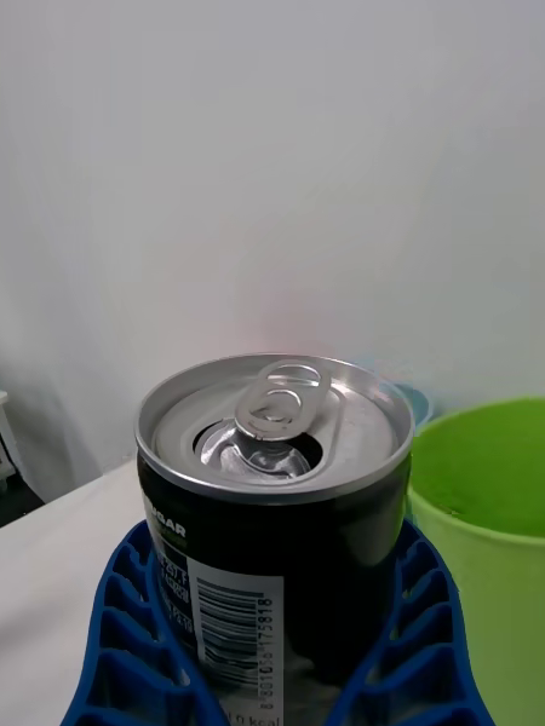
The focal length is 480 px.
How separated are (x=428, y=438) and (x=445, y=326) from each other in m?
0.114

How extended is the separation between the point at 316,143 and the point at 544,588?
1.270 ft

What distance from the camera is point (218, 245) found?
0.600 metres

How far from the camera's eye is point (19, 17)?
0.763 metres

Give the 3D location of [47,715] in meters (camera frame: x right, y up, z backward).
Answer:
(-0.216, -0.340, -0.453)

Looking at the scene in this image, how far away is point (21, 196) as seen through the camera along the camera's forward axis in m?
1.032

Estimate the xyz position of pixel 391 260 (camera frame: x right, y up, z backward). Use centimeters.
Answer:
(10.6, 9.1, -42.4)

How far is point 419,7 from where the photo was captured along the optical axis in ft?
1.092

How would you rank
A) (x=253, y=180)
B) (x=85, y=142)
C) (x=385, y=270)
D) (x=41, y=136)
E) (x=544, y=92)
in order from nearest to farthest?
(x=544, y=92) → (x=385, y=270) → (x=253, y=180) → (x=85, y=142) → (x=41, y=136)

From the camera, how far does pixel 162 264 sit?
71.7 centimetres

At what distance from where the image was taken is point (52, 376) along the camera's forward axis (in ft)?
4.431

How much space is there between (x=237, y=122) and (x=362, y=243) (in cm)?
19.7

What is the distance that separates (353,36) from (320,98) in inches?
2.14

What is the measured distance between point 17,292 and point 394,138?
124.5cm

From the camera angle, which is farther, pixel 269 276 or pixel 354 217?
pixel 269 276

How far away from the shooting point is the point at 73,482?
1.554 m

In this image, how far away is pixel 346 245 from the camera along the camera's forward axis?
45.4 cm

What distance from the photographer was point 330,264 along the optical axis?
0.479 meters

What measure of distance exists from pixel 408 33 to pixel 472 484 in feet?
1.106

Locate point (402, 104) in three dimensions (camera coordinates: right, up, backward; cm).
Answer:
(10.1, 20.1, -36.7)

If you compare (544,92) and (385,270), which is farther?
(385,270)

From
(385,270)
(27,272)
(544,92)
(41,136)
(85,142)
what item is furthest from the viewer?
(27,272)
